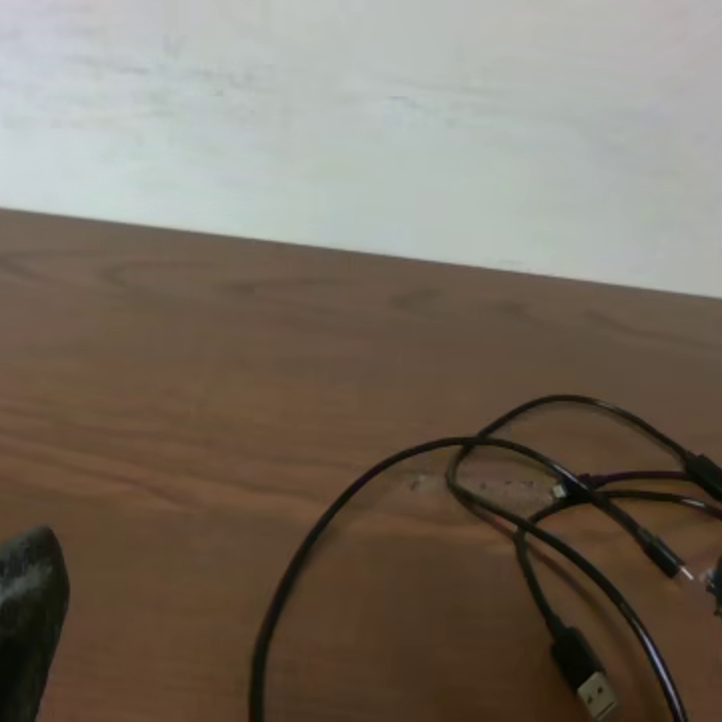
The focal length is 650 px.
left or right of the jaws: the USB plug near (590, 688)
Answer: Looks like right.
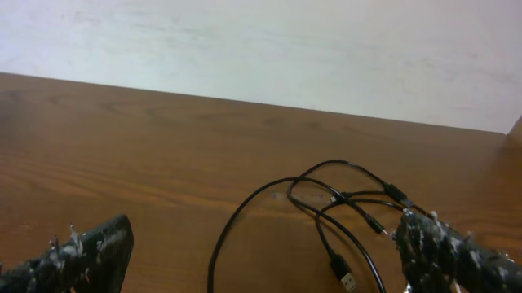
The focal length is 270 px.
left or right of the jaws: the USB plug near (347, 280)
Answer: Looks like right.
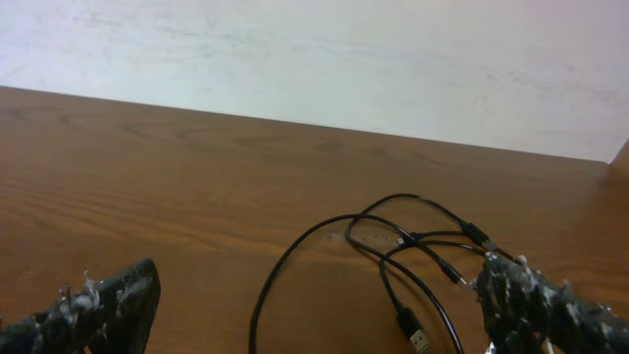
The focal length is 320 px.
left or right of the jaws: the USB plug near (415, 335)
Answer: Looks like right.
